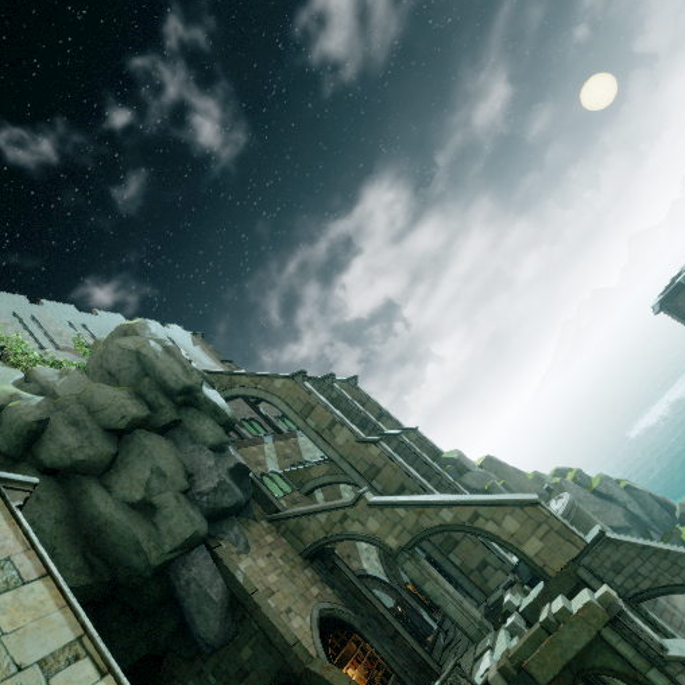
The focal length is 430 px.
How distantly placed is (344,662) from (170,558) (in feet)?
37.8

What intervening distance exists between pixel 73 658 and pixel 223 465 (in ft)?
42.4

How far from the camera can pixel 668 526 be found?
2946cm

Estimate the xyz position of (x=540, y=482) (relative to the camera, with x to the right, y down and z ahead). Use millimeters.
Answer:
(14321, 10209, 30382)

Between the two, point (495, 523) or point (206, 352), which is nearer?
point (495, 523)

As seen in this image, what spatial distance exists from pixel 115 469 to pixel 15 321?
13608 millimetres

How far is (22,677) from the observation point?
6346 mm

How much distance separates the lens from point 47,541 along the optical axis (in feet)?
51.5

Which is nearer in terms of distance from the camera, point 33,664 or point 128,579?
point 33,664

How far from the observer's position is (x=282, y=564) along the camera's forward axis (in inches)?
755

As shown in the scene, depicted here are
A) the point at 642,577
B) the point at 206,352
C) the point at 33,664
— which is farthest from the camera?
the point at 206,352

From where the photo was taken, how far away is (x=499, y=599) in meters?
19.1

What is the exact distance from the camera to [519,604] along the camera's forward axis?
16789 mm

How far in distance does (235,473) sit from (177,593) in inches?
206

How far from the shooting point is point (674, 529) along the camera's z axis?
28.1 meters

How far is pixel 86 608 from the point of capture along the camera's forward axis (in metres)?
16.8

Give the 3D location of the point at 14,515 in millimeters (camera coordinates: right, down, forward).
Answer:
(-6334, 3381, 8402)

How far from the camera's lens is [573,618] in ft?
40.1

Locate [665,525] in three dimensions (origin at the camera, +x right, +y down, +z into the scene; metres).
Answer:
(23.06, 13.13, 29.52)

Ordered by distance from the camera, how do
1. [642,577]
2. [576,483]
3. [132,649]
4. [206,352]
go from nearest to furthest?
[642,577], [132,649], [576,483], [206,352]

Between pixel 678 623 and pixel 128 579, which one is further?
pixel 678 623

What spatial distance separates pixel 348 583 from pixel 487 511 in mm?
7425

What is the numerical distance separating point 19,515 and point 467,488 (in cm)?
2479
